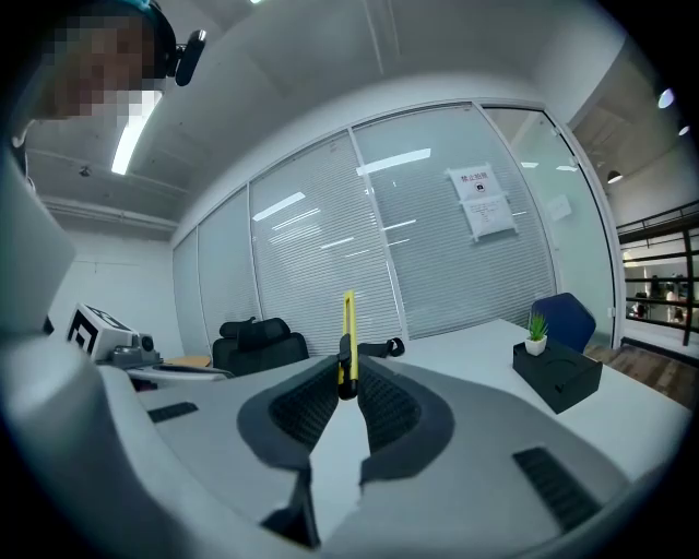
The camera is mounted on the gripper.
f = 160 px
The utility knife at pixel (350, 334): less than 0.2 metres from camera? yes
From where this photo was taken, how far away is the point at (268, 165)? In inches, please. 50 inches
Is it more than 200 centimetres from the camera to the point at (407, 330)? no
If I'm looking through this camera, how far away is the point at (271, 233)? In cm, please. 123 centimetres
